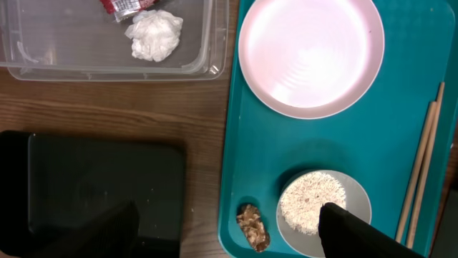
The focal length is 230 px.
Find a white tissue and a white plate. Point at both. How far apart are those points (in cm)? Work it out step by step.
White tissue: pixel (154, 29), depth ≈ 29.4 cm
White plate: pixel (312, 40), depth ≈ 31.7 cm
Offset across the image ≈ 20.8 cm
Depth offset = 31.7 - 29.4 = 2.3 cm
Total distance = sqrt(offset across the image^2 + depth offset^2) = sqrt(20.8^2 + 2.3^2) = 20.9 cm
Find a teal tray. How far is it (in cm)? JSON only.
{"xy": [360, 142], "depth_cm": 33.1}
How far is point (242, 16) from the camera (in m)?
0.315
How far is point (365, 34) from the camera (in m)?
0.309
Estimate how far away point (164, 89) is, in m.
0.341
